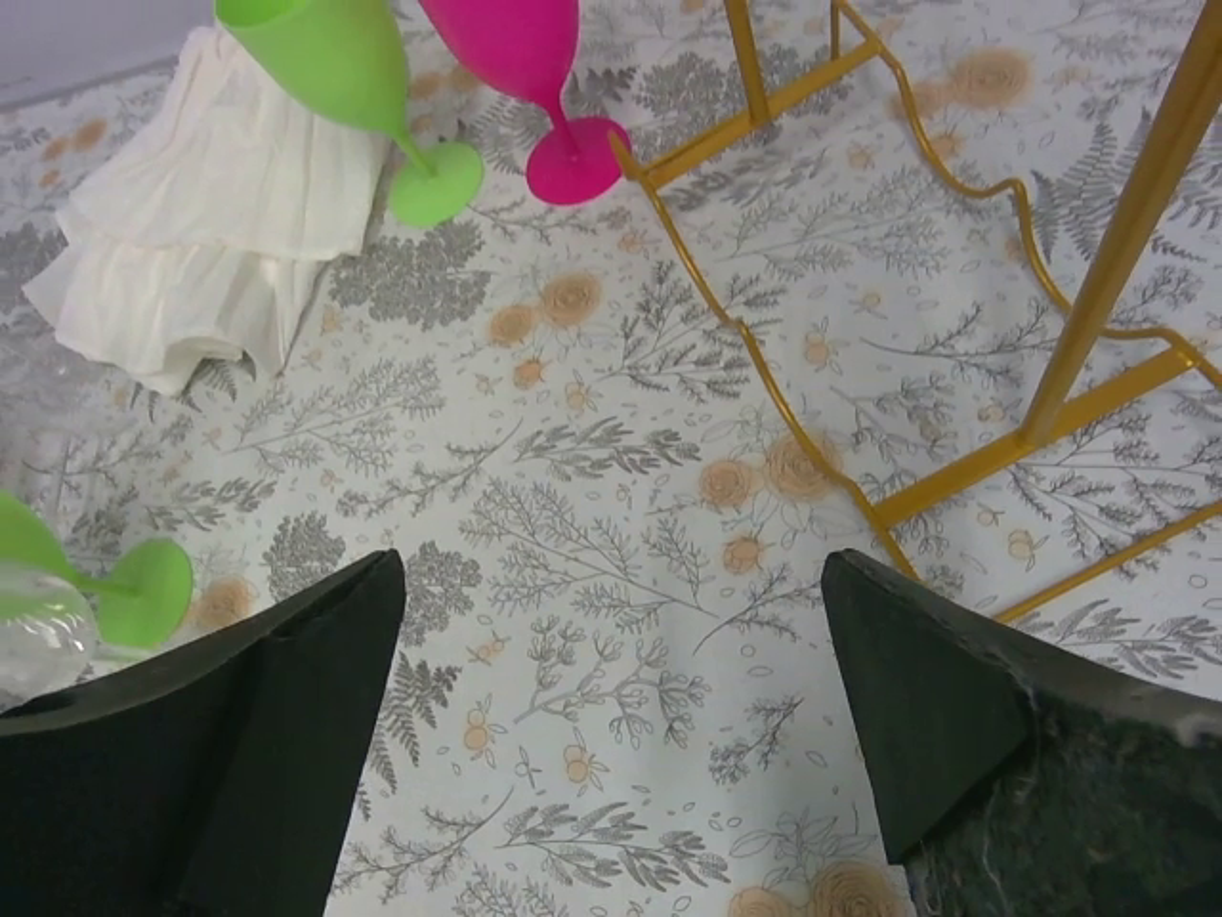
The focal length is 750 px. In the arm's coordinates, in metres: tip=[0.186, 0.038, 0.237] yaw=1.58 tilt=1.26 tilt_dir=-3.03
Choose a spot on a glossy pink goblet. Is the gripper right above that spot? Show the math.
Glossy pink goblet: at (516, 42)
Where the gripper would land: (760, 676)
Offset right in the image ≈ -0.089 m
Offset up in the image ≈ 0.308 m
Image right, in the arm's axes = (cos(yaw), sin(yaw)) = (cos(1.58), sin(1.58)) = (-0.009, 1.000)
Image up, in the arm's axes = (-sin(yaw), cos(yaw)) = (-1.000, -0.009)
Move = offset right × image right + offset up × image up = -0.089 × (-0.009, 1.000) + 0.308 × (-1.000, -0.009) = (-0.307, -0.092) m
Goal = tip + move = (0.186, 0.038) + (-0.307, -0.092) = (-0.121, -0.054) m
Distance to move = √((-0.307)² + (-0.092)²) = 0.320 m
Lined up (within 0.02 m)? 0.320 ≥ 0.02, so no
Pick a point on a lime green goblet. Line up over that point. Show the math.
Lime green goblet: at (333, 52)
Where the gripper would land: (760, 676)
Offset right in the image ≈ -0.189 m
Offset up in the image ≈ 0.315 m
Image right, in the arm's axes = (cos(yaw), sin(yaw)) = (cos(1.58), sin(1.58)) = (-0.009, 1.000)
Image up, in the arm's axes = (-sin(yaw), cos(yaw)) = (-1.000, -0.009)
Move = offset right × image right + offset up × image up = -0.189 × (-0.009, 1.000) + 0.315 × (-1.000, -0.009) = (-0.313, -0.192) m
Goal = tip + move = (0.186, 0.038) + (-0.313, -0.192) = (-0.127, -0.154) m
Distance to move = √((-0.313)² + (-0.192)²) = 0.367 m
Lined up already (within 0.02 m)? 0.367 ≥ 0.02, so no
